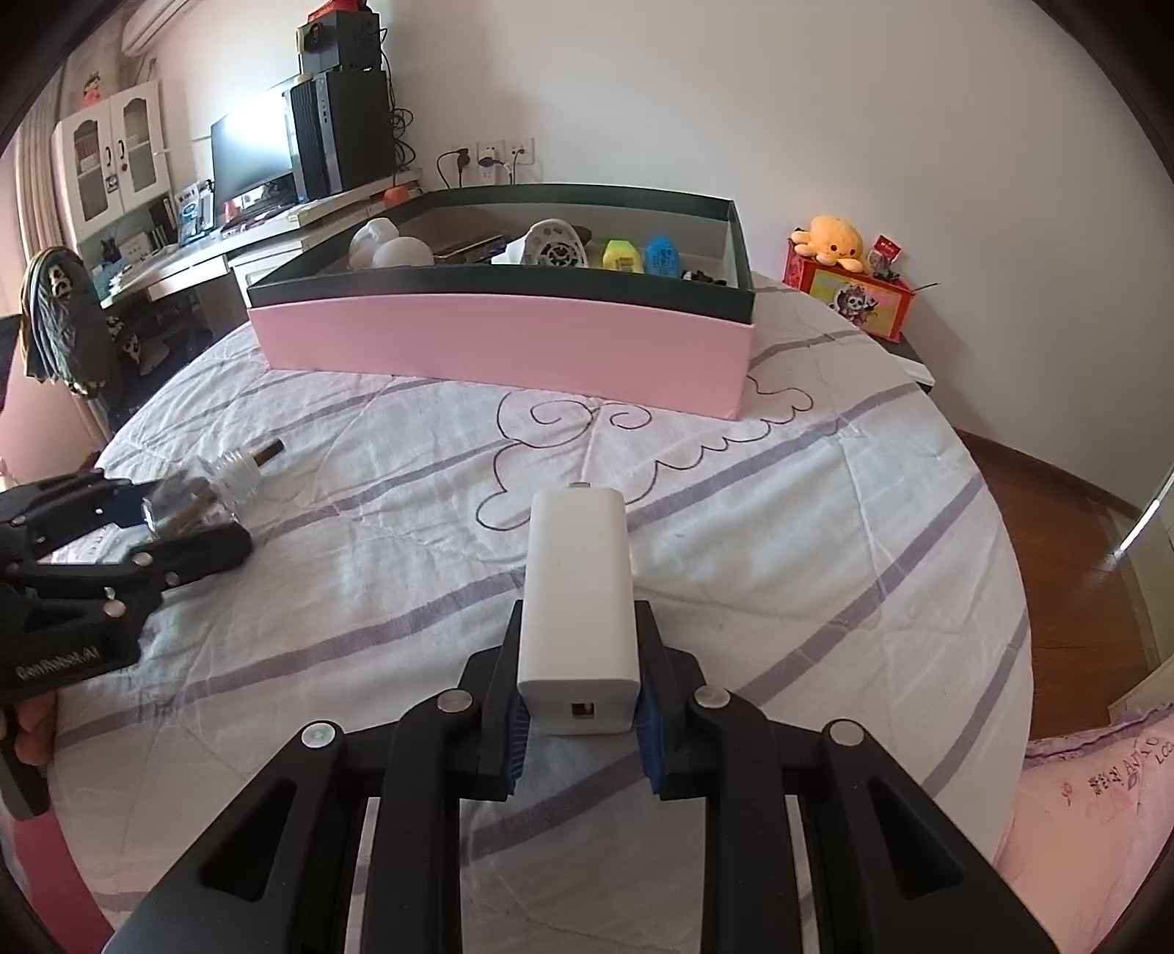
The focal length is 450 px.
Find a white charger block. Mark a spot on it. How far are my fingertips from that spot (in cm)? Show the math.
Where the fingertips would meet: pixel (582, 627), depth ~ 12.9 cm
White charger block: pixel (577, 588), depth ~ 9.1 cm
Ahead = object depth - fingertip depth = 9.1 - 12.9 = -3.8 cm
Right of the fingertips ~ -0.1 cm
Down from the fingertips ~ -1.9 cm
Straight-line distance = sqrt(ahead**2 + right**2 + down**2) = sqrt((-3.8)**2 + (-0.1)**2 + (-1.9)**2) = 4.2 cm
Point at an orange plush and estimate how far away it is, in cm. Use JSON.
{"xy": [830, 235], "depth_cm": 82.3}
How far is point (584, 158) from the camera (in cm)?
98.2
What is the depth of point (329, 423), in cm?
18.8
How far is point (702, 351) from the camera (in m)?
0.168
